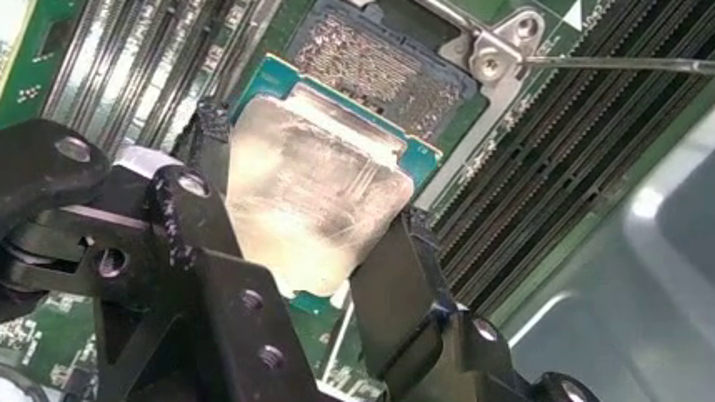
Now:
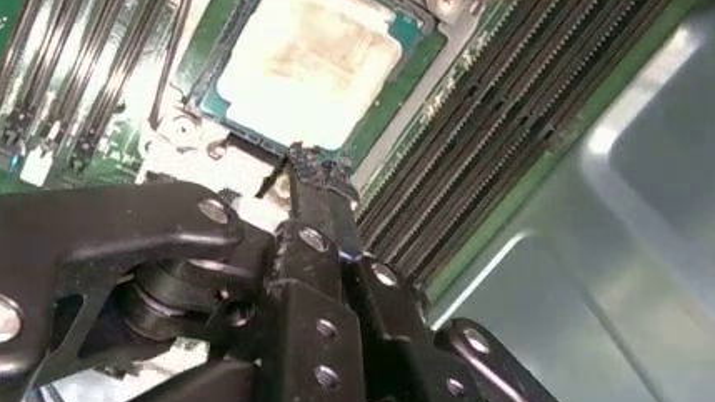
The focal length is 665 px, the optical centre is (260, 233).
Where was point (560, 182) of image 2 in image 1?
[603, 244]
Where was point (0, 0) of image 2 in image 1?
[35, 71]
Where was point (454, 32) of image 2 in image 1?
[497, 95]
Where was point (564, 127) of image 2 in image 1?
[608, 188]
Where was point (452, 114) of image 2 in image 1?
[494, 175]
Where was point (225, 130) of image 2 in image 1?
hidden
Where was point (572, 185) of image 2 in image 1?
[615, 248]
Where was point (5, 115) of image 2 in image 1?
hidden
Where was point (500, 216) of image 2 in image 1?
[540, 275]
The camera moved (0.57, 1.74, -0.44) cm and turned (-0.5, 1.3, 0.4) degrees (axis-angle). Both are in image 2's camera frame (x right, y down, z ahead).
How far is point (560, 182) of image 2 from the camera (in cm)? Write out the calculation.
Same point in image 1: (603, 244)
Lens distortion: small
With the camera's turn undone = (603, 244) rotated by (0.5, -1.3, -0.4) degrees = (584, 236)
Disparity in y = 236 - 182 = 54 px
Pixels from centre = 236 - 233 = 3 px
Depth = (focal length * move down - pixels from centre * move ahead) / disparity = (665 * 1.74 - 3 * (-0.44)) / 54 = (1157.1 - (-1.32)) / 54 = 1158.42 / 54 = 21.5 cm
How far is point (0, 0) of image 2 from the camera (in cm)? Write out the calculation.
Same point in image 1: (35, 71)
Lens distortion: small
With the camera's turn undone = (35, 71) rotated by (0.5, -1.3, -0.4) degrees = (16, 65)
Disparity in y = 65 - 0 = 65 px
Pixels from centre = 65 - 233 = -168 px
Depth = (focal length * move down - pixels from centre * move ahead) / disparity = (665 * 1.74 - (-168) * (-0.44)) / 65 = (1157.1 - 73.92) / 65 = 1083.18 / 65 = 16.7 cm
